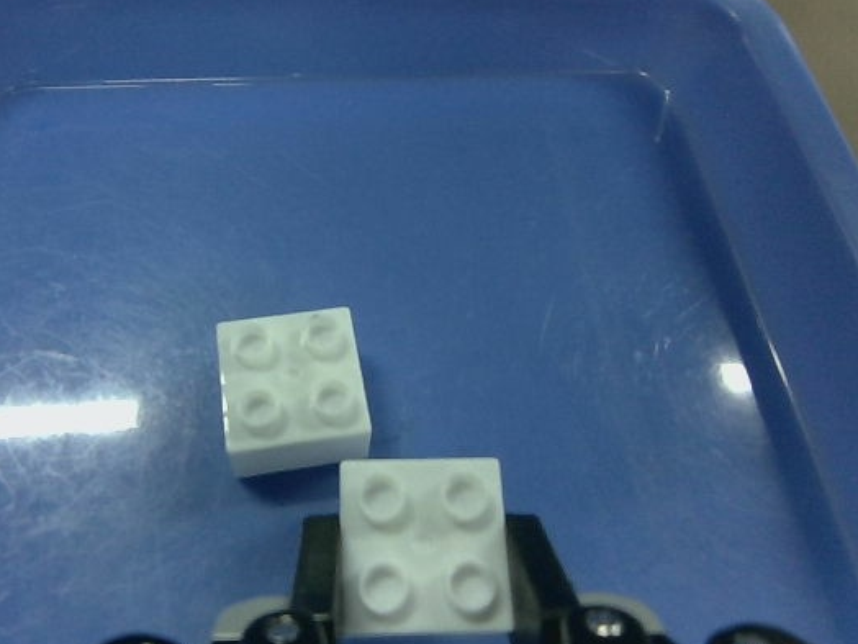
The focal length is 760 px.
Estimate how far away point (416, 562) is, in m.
0.146
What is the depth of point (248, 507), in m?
0.177
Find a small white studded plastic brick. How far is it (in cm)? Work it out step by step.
Location: (421, 521)
Edge pixels: (423, 460), (428, 632)
Span in pixels = sqrt((428 - 423)^2 + (632 - 460)^2) = 172 px
True span ≈ 3.2 cm
Distance = focal length * true span / span in pixels = 760 * 3.2 / 172 = 14.1 cm
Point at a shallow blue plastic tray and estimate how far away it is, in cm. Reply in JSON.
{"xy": [575, 189], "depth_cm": 23.2}
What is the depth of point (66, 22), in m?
0.228
